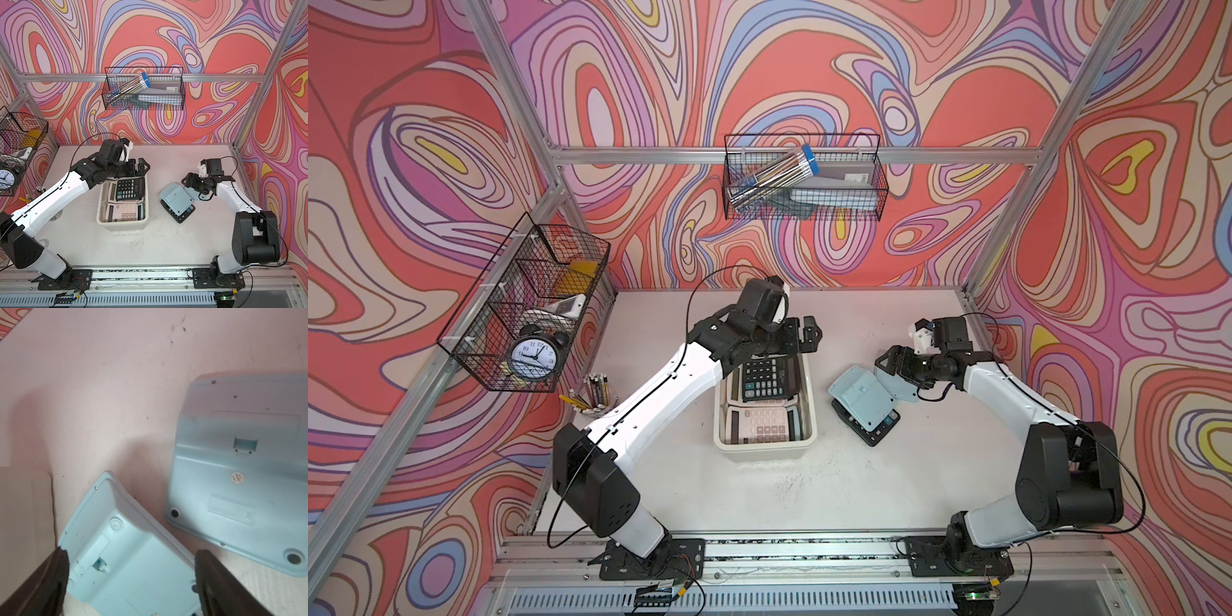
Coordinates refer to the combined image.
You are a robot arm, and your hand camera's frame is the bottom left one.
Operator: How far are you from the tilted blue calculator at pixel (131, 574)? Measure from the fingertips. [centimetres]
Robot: roughly 8.4 centimeters
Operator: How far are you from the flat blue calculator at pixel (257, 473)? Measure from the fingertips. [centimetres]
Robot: roughly 11.2 centimeters
